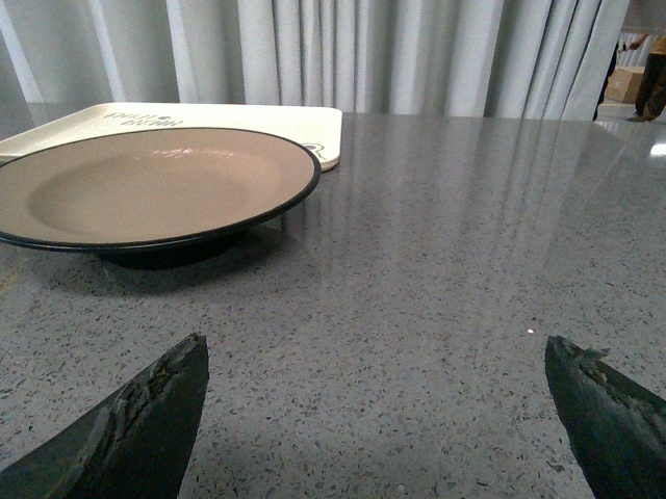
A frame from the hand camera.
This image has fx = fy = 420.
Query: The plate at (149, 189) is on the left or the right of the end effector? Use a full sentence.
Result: Compared with the jaws, the plate at (149, 189) is off to the left.
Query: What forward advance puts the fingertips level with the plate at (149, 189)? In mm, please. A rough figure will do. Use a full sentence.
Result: In the pointing direction, the distance still to close between the jaws and the plate at (149, 189) is 240 millimetres.
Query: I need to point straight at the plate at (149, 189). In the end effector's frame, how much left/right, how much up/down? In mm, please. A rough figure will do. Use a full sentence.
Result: It's 158 millimetres to the left and 52 millimetres down in the gripper's frame.
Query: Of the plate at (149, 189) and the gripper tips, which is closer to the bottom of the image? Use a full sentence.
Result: The gripper tips are nearer the bottom of the image than the plate at (149, 189).
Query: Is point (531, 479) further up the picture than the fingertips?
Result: No.
